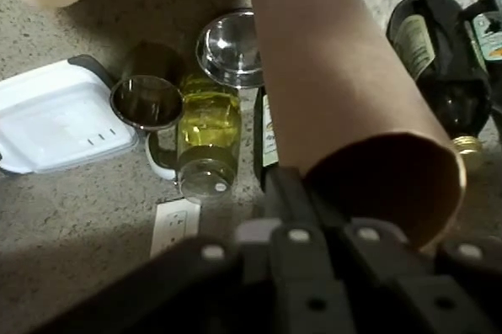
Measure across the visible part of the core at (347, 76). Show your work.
True span ≈ 4.2 cm
Edge pixels: (272, 122), (393, 49)
Apparent span = sqrt((393 - 272)^2 + (122 - 49)^2) = 141 px
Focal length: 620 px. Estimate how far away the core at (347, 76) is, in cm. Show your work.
Depth = focal length * true span / apparent span = 620 * 4.2 / 141 = 18.5 cm
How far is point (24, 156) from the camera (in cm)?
107.0
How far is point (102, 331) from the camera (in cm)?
9.7
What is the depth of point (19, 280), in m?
0.950
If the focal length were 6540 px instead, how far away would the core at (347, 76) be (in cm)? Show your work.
Depth = focal length * true span / apparent span = 6540 * 4.2 / 141 = 194.8 cm
